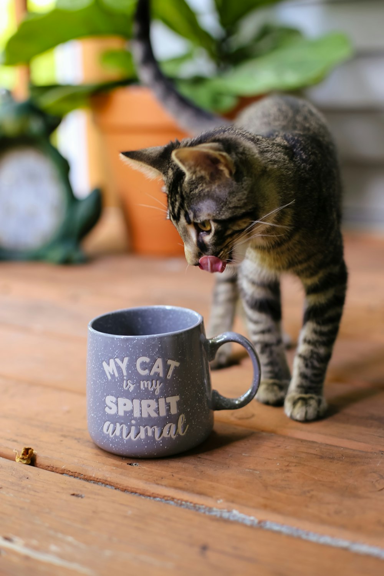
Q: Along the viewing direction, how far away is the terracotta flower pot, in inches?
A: 52 inches
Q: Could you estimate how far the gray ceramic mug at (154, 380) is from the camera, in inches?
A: 26 inches
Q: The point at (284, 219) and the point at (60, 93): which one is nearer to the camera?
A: the point at (284, 219)
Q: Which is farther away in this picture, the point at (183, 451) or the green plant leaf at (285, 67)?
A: the green plant leaf at (285, 67)
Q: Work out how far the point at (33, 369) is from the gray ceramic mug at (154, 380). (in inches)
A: 9 inches
